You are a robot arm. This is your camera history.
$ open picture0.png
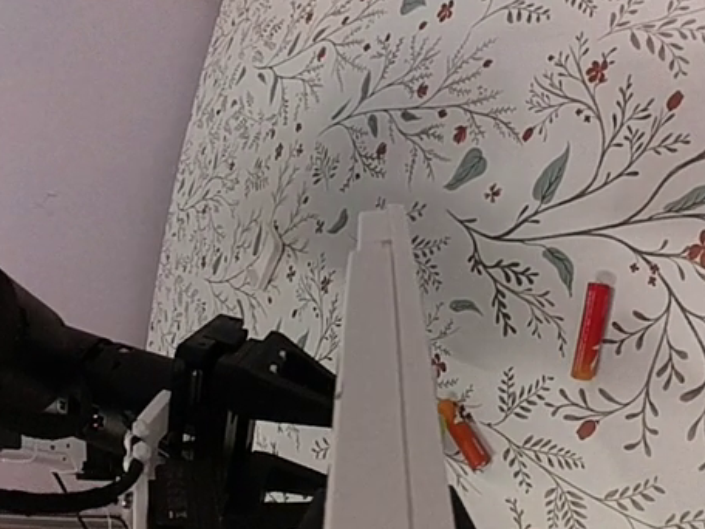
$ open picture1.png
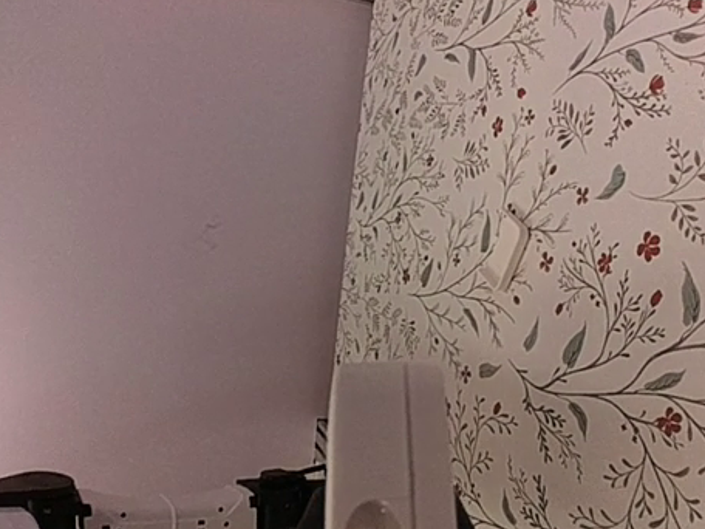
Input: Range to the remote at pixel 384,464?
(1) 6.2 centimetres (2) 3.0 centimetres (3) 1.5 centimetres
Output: 1
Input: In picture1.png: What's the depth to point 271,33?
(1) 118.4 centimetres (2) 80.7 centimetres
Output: 2
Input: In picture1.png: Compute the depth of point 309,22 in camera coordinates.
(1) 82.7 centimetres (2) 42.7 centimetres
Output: 1
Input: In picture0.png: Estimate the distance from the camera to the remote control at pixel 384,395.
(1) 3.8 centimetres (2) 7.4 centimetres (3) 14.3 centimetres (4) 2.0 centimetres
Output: 2
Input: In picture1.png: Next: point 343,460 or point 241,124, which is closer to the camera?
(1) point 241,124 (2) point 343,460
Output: 2
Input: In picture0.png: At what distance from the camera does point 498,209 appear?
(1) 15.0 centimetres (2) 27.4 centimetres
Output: 2
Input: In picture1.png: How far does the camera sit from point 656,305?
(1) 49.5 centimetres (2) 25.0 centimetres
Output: 2
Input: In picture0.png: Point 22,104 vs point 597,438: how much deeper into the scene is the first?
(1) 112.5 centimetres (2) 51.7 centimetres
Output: 2
